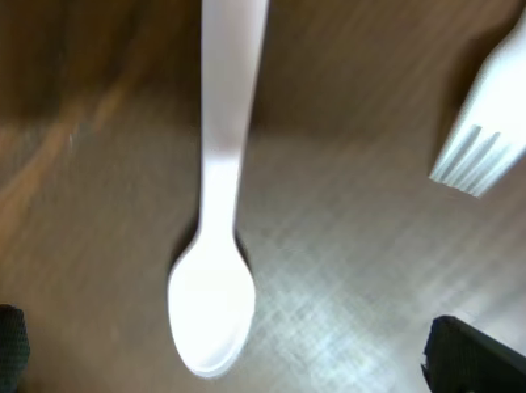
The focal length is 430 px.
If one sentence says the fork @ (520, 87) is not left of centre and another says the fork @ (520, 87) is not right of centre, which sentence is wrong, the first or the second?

the second

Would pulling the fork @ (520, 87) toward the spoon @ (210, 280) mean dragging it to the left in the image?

yes

